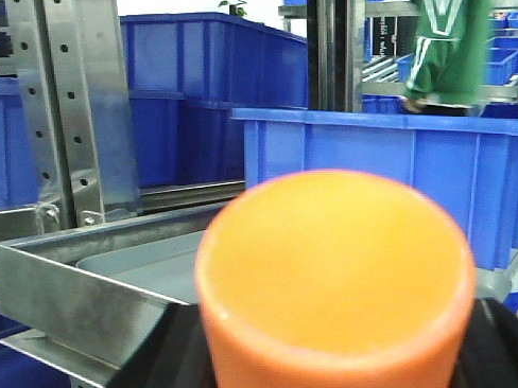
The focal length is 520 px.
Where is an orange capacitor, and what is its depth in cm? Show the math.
Location: (335, 274)
Opposite edges: (202, 316), (469, 316)
Span in pixels = 469 − 202 = 267 px
Physical span ≈ 4.1 cm
Depth = focal length × physical span / span in pixels = 520 × 4.1 / 267 = 8.0 cm
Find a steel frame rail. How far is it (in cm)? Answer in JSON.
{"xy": [81, 295], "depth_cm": 46.5}
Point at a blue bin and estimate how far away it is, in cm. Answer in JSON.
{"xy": [399, 168], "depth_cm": 56.9}
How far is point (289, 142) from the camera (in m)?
0.63
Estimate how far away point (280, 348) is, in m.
0.07
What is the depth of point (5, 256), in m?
0.50
